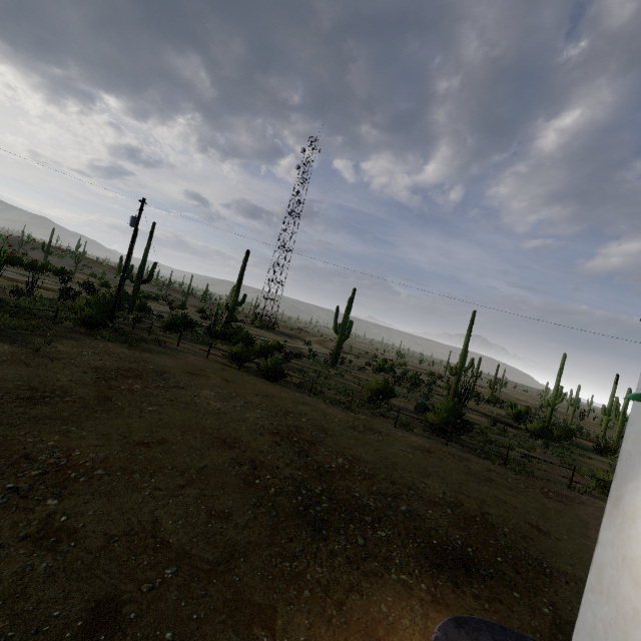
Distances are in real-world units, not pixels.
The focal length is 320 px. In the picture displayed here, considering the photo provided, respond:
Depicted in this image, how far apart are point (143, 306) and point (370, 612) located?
35.0 meters

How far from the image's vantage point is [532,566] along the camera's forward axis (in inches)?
272

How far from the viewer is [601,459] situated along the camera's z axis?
28656mm

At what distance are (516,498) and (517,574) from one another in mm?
5006

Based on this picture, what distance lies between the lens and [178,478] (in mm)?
6562

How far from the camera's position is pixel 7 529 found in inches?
173

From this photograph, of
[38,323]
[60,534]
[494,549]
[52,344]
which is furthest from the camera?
[38,323]

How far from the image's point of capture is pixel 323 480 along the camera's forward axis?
8164 mm

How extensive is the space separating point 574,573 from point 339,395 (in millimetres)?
14774

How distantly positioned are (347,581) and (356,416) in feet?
38.3

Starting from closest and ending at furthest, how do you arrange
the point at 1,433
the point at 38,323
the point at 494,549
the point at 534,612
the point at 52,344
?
the point at 534,612, the point at 1,433, the point at 494,549, the point at 52,344, the point at 38,323

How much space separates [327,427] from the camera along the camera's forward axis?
13.0 metres

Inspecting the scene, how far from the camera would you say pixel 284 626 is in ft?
13.4

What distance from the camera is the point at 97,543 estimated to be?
14.9ft

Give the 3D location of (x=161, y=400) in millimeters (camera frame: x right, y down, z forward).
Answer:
(-5356, 2686, 10812)

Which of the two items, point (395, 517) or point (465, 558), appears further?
point (395, 517)

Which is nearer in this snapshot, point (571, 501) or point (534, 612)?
point (534, 612)

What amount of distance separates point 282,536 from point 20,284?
36570mm

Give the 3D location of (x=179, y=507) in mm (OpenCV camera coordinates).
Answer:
(-2501, 3319, 5695)

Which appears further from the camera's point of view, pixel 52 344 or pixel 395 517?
pixel 52 344

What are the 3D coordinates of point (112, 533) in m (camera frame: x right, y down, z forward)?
(-3.11, 3.18, 4.79)

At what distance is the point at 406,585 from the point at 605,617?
2838mm

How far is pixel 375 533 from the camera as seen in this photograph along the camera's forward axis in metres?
6.56
